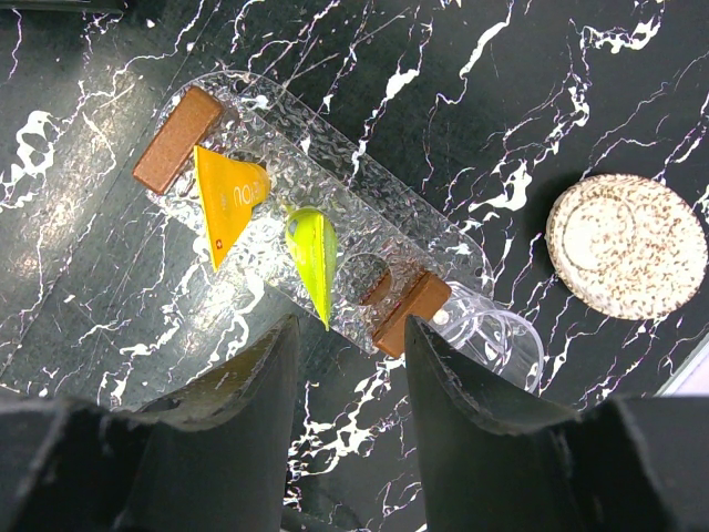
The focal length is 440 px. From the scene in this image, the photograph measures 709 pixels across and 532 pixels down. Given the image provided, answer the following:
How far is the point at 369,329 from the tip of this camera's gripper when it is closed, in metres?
0.138

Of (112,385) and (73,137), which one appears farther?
(112,385)

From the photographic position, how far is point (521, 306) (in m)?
0.379

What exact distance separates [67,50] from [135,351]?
0.216m

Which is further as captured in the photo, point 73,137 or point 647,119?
point 647,119

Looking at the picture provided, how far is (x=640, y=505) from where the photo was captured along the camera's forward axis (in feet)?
0.107

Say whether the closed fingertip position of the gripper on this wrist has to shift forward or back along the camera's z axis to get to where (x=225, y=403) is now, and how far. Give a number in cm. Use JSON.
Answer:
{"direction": "back", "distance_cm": 7.4}

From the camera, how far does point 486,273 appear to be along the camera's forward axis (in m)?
0.364

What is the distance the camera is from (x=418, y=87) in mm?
315

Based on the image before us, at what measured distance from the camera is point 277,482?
0.104 metres

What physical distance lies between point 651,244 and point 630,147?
0.284 ft

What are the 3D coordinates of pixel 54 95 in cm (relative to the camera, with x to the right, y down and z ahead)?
(-20.0, -11.5, 28.3)

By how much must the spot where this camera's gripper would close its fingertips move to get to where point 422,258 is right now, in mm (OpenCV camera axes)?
(42, -27, 127)

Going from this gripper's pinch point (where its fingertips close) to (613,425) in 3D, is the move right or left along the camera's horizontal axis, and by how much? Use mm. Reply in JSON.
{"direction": "right", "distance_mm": 23}

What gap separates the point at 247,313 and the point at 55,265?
0.463ft

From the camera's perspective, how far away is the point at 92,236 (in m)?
0.311

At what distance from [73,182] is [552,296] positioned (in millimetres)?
387

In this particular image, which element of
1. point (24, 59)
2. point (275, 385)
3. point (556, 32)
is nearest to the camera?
point (275, 385)

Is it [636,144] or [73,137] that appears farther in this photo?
[636,144]

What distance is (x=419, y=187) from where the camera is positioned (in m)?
0.336

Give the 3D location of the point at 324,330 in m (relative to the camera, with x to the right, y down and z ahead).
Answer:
(-0.029, 0.049, 0.358)

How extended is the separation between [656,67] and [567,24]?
3.31 inches

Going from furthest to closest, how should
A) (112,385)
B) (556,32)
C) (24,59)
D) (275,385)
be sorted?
(112,385), (556,32), (24,59), (275,385)

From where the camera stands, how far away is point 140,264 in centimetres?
32.1

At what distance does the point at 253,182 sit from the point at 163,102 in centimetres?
13.1

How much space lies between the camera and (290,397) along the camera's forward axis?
128 mm

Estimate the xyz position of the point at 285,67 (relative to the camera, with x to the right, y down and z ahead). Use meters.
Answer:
(-0.051, -0.141, 0.299)
